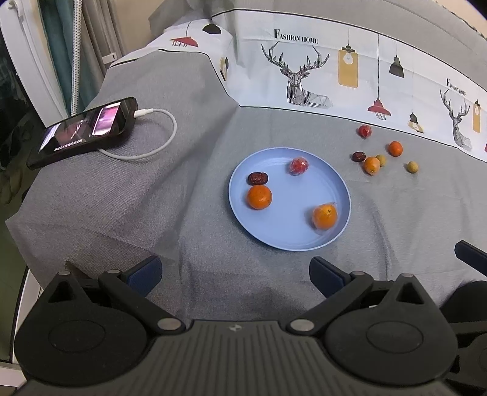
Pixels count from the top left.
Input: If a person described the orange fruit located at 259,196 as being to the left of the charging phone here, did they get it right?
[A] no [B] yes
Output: [A] no
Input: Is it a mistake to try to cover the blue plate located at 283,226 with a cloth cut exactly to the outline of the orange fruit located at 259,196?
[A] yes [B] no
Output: [A] yes
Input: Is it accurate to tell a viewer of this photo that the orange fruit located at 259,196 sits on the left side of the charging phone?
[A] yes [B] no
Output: [B] no
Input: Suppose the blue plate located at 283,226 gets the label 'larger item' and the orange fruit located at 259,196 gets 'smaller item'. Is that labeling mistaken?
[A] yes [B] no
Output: [B] no
